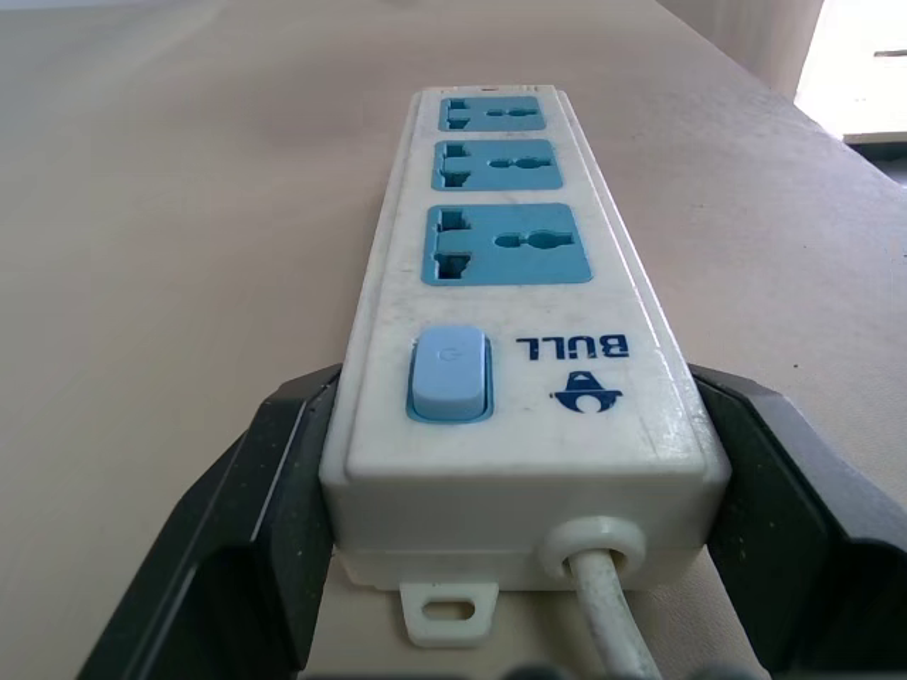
how wide would u say the blue switch @ (448, 381) is
Use a full sentence.
=> The real width of the blue switch @ (448, 381) is roughly 12 mm.
Checking: how far is the blue switch @ (448, 381) from my camera right now? Use a full sentence.
=> The distance from the camera to the blue switch @ (448, 381) is 83 mm.
